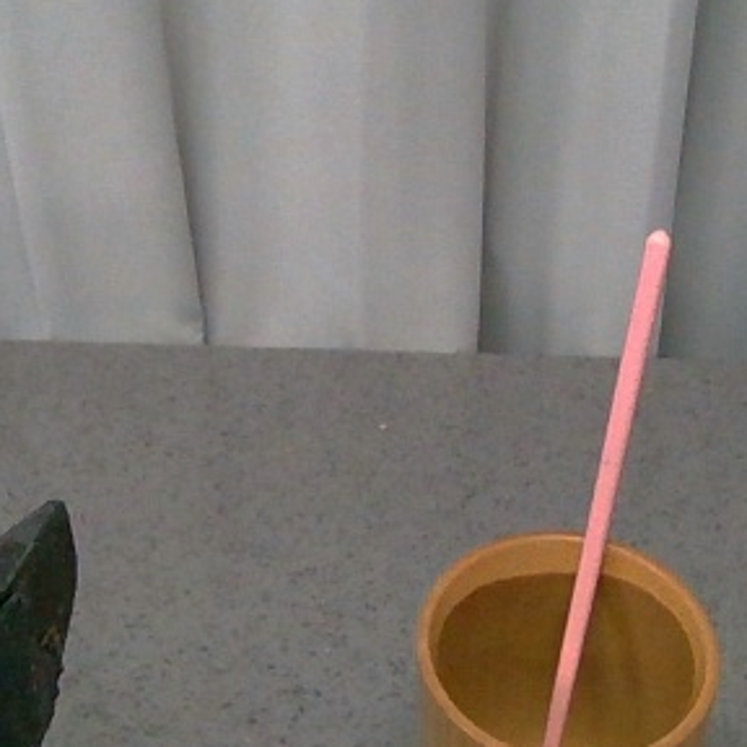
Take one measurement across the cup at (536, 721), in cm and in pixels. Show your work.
Actual size: about 7.3 cm
Endpoints: (424, 721), (706, 721)
Size in the image = 706 - 424 = 282 px
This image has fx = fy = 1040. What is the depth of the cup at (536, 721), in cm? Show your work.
Distance = focal length * actual size / size in the image = 1040 * 7.3 / 282 = 26.9 cm
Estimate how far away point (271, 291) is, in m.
0.636
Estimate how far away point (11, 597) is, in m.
0.084
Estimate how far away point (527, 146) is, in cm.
60.2
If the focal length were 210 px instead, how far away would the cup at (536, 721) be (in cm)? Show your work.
Distance = focal length * actual size / size in the image = 210 * 7.3 / 282 = 5.4 cm
